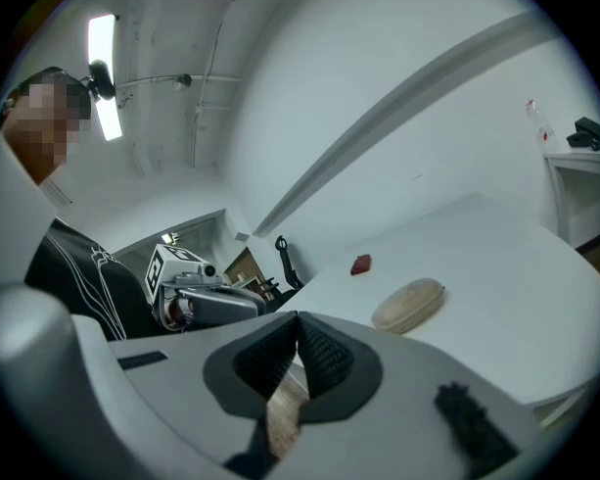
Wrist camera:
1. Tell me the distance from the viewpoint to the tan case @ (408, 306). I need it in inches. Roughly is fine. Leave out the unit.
8
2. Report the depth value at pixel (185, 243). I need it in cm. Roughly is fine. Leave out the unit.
388
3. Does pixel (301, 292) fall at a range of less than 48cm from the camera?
nope
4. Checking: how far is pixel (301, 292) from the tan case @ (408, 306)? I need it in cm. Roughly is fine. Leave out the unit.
60
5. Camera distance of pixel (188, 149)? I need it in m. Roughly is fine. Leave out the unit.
1.87
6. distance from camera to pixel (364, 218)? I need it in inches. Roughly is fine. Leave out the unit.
43
